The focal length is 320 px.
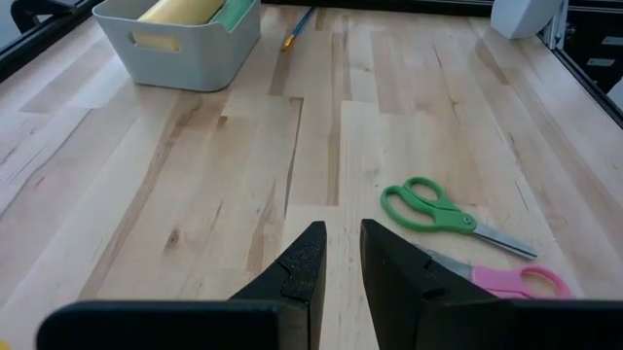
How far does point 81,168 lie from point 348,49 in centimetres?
36.1

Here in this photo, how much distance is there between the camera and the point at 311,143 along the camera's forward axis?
1.052ft

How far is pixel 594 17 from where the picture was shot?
541 mm

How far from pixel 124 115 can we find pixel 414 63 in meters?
0.370

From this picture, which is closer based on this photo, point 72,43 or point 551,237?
point 551,237

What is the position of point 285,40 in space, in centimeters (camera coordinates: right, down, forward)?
(-4.3, -20.6, 46.9)

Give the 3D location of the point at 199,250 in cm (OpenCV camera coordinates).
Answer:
(-8.8, 5.5, 23.9)

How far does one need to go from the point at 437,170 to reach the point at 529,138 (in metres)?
0.125

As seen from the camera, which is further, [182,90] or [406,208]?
[182,90]

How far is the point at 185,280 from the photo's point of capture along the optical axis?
0.733 feet

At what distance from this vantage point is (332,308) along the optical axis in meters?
0.213

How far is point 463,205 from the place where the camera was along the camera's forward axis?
10.80 inches

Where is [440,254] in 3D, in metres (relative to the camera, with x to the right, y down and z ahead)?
(0.097, 0.058, 0.242)

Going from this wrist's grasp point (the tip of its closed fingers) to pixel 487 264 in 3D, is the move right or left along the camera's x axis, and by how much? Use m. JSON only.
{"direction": "right", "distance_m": 0.121}

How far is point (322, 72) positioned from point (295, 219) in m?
0.231

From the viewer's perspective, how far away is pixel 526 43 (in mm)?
494

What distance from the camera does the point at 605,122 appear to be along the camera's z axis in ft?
1.182

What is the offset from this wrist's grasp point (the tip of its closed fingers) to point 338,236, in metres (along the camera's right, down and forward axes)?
(0.009, 0.027, 0.141)

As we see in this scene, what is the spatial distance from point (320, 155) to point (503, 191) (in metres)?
0.172

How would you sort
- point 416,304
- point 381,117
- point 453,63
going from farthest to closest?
point 453,63, point 381,117, point 416,304

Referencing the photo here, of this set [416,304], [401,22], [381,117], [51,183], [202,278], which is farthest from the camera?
[401,22]

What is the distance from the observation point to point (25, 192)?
0.880 ft

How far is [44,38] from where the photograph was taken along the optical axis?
43.1 cm

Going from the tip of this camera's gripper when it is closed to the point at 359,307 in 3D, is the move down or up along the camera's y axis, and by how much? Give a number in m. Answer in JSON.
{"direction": "down", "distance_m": 0.069}

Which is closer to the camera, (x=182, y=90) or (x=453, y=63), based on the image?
(x=182, y=90)

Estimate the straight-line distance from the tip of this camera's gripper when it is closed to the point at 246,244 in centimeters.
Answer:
15.1

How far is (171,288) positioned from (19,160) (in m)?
0.212
